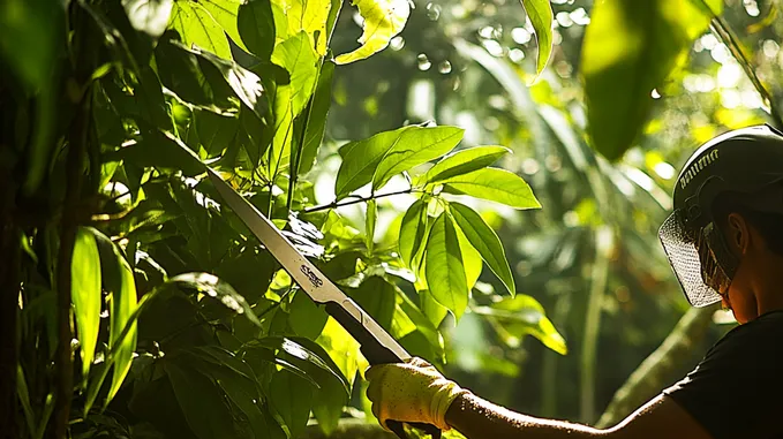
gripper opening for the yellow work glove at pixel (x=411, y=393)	0.09 meters
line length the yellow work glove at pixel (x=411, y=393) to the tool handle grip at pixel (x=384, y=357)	0.08 meters
